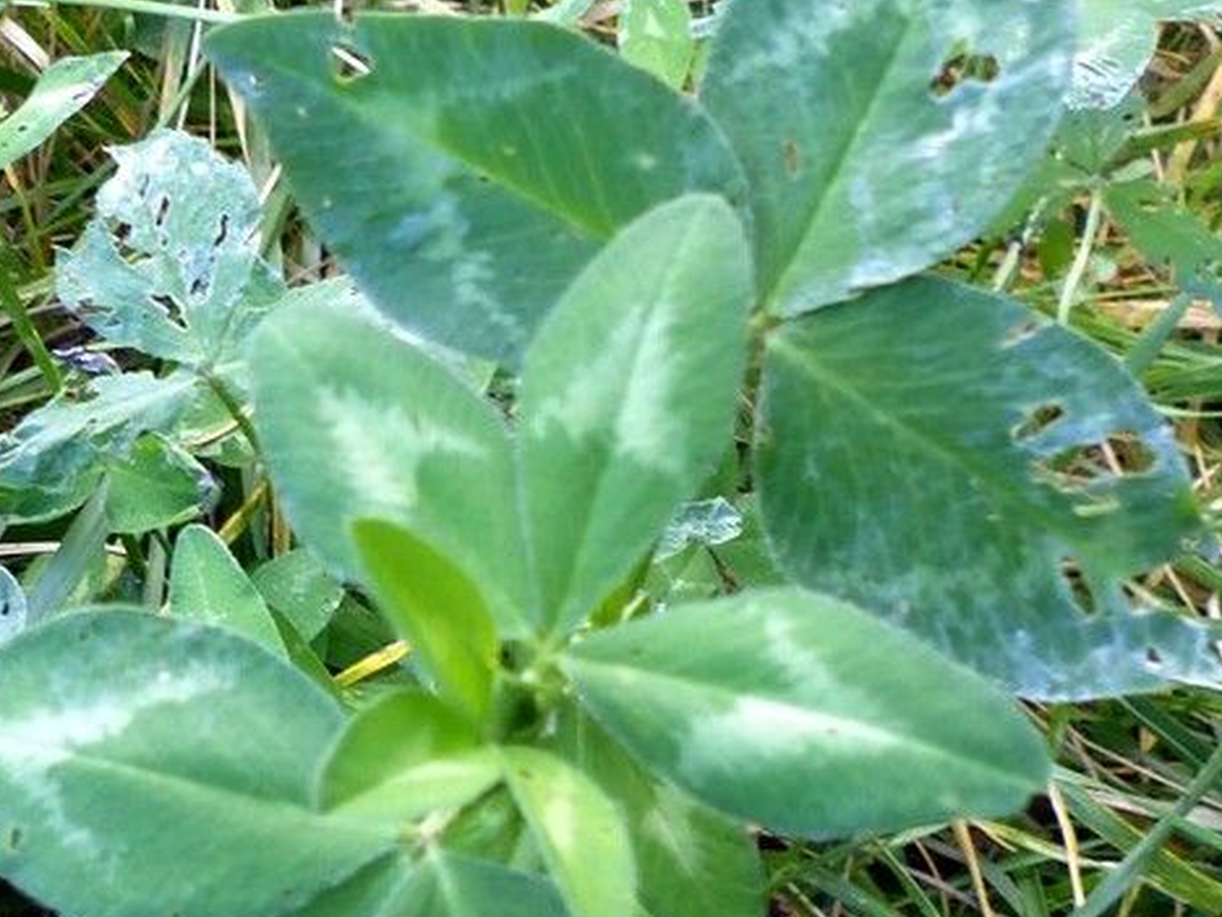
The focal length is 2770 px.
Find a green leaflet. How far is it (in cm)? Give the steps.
Position in the image: (468, 158)
Edge pixels: (212, 58), (740, 194)
Size in pixels = √((740 - 212)² + (194 - 58)²) = 545 px
Real size ≈ 3.8 cm
Depth = focal length × real size / size in pixels = 2770 × 3.8 / 545 = 19.3 cm
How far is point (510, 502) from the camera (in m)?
0.183
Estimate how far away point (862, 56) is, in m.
0.192
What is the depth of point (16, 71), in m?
0.317
